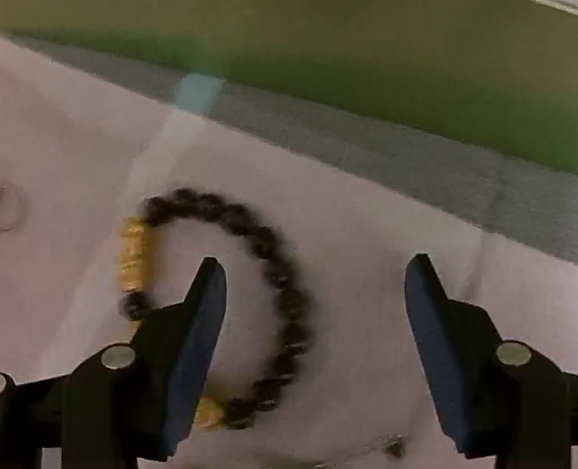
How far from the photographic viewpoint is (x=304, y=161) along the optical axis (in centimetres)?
14.4

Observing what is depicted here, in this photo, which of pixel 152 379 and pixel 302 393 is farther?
pixel 302 393

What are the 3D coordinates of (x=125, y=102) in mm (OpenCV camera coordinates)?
(-62, -47, 160)

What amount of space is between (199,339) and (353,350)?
0.174 ft

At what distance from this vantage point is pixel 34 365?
145 millimetres

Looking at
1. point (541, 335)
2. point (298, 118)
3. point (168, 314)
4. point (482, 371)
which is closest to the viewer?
point (482, 371)

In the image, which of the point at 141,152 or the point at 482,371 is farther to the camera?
the point at 141,152

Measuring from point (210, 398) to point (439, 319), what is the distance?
79mm

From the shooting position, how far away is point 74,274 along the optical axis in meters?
0.15

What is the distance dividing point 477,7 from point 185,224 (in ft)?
0.35

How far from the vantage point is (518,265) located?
0.13 m

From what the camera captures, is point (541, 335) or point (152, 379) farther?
point (541, 335)

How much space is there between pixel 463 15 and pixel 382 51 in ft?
0.09

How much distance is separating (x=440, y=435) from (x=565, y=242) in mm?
70

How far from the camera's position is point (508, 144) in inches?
5.01

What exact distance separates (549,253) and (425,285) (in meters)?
0.06

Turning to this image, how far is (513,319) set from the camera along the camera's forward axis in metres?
0.12

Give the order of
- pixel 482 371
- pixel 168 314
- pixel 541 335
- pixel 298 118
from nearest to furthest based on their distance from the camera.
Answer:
pixel 482 371 → pixel 168 314 → pixel 541 335 → pixel 298 118

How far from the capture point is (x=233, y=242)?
0.14m

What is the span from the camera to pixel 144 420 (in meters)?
0.07

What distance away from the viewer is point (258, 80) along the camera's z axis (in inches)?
5.73

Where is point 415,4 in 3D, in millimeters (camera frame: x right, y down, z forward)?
(25, -46, 82)

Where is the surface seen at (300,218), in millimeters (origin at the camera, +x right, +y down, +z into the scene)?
(4, -5, 141)
